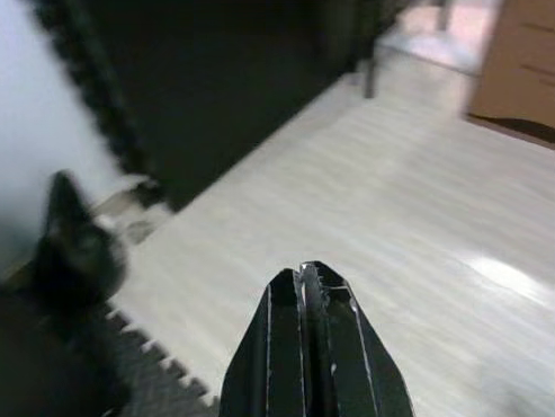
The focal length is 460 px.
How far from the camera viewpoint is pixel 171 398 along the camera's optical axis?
2.563ft

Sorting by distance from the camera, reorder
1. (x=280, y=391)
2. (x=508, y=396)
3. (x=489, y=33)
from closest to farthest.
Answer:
(x=280, y=391), (x=508, y=396), (x=489, y=33)

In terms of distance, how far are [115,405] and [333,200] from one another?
594mm

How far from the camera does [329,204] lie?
101.1cm

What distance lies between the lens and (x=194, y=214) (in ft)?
3.398

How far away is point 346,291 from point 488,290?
34.79 inches

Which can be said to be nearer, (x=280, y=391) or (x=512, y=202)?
(x=280, y=391)

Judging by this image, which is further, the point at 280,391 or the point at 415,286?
the point at 415,286

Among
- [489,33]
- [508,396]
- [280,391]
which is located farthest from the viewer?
[489,33]

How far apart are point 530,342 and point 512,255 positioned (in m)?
0.173

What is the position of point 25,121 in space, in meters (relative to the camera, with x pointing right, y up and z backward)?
(-0.455, 0.157, -0.827)

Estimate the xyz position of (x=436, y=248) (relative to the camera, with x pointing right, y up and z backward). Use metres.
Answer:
(0.319, -0.081, -0.926)

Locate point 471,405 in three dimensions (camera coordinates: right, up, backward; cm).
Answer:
(32.6, -33.1, -76.0)

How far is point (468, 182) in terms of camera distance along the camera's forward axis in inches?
40.22

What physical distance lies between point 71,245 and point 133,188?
0.248 metres

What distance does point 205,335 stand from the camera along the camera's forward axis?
85.5 centimetres

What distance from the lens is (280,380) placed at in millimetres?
68

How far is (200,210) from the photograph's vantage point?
1041 mm

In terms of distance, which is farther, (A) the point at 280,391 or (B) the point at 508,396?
(B) the point at 508,396

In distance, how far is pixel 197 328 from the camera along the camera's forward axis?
2.833 ft

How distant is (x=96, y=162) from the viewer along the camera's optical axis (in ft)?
3.121

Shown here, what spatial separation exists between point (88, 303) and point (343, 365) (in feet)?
3.010

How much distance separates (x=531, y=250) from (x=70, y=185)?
90.5cm
